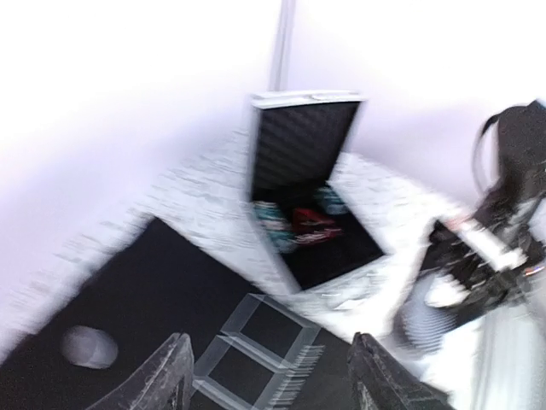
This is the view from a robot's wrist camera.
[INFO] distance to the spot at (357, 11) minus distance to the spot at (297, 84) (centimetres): -21.0
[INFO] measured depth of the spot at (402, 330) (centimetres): 16.8
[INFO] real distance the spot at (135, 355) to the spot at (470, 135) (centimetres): 84.1
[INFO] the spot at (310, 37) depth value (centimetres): 70.5
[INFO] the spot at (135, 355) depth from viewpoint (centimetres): 32.6
